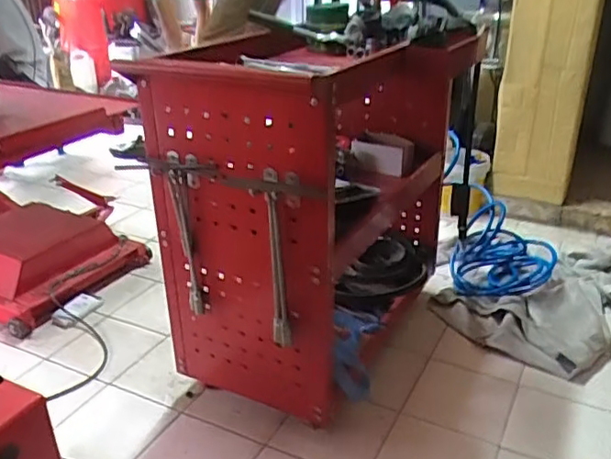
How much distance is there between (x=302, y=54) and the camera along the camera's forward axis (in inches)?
51.33

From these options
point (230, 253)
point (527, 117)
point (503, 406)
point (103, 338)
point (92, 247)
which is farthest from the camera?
point (527, 117)

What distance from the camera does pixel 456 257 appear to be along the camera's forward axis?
182.6cm

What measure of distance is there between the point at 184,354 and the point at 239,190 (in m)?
0.451

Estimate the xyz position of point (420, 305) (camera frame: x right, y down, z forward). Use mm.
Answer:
(321, 211, 1668)

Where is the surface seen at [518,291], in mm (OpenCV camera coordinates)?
(589, 171, 1654)

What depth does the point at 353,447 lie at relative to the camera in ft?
3.839

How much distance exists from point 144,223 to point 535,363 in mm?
1362

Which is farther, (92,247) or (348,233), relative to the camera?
(92,247)

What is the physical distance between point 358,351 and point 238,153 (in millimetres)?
506

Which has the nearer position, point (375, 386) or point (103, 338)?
point (375, 386)

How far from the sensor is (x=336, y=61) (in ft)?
4.216

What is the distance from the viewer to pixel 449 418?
1263 mm

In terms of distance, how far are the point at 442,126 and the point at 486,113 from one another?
94.3 centimetres

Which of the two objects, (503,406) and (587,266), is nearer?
(503,406)

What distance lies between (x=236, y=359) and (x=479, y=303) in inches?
30.60

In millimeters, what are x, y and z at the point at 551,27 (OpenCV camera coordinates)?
(860, -703, 2091)

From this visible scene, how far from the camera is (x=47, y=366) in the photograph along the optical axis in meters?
1.449

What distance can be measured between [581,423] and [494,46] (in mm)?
1632

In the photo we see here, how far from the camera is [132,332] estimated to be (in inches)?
61.21

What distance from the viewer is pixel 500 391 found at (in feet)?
4.438

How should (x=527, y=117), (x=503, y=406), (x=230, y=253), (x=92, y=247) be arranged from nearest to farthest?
(x=230, y=253) → (x=503, y=406) → (x=92, y=247) → (x=527, y=117)

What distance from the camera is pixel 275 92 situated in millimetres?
867
